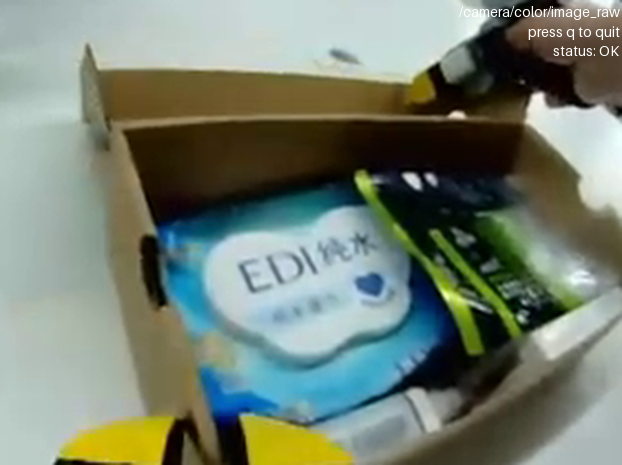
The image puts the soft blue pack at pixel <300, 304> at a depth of 214 millimeters.
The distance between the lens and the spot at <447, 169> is 302 millimeters.
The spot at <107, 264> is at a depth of 239 millimeters.
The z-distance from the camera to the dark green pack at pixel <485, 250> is 241 millimeters.
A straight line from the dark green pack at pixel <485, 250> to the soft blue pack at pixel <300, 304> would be 105 millimeters long.
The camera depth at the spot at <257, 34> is 522 millimeters.
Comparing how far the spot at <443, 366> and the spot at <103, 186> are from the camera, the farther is the spot at <103, 186>.
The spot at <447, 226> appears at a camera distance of 249 millimeters.
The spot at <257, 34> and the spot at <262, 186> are 351 millimeters apart.
